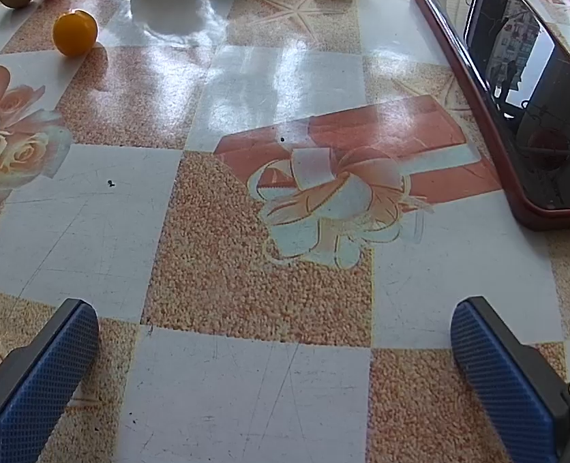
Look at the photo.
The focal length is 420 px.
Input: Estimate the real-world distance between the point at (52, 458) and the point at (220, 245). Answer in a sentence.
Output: Between the point at (52, 458) and the point at (220, 245), the distance is 8.5cm.
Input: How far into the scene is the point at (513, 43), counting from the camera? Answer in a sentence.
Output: The distance between the lens and the point at (513, 43) is 17.1cm.
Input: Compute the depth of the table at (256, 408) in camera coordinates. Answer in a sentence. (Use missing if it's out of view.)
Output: Looking through the camera, the table at (256, 408) is about 10.5cm away.
